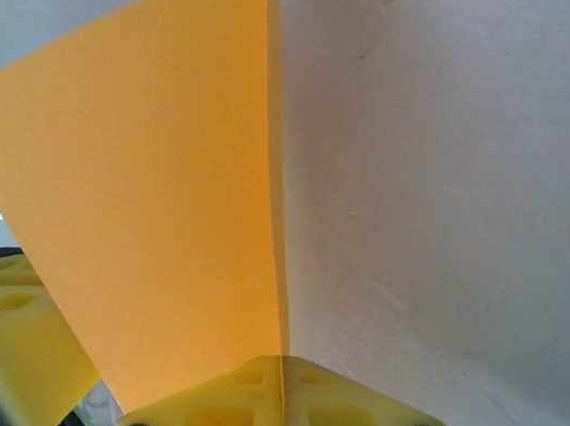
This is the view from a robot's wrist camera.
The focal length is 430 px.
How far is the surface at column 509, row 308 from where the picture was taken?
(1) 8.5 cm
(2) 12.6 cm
1
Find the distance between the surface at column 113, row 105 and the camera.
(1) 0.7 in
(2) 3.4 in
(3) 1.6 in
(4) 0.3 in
2
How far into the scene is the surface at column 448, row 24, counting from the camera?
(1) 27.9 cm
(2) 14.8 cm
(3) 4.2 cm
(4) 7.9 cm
4
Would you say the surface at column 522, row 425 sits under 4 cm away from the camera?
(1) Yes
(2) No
2
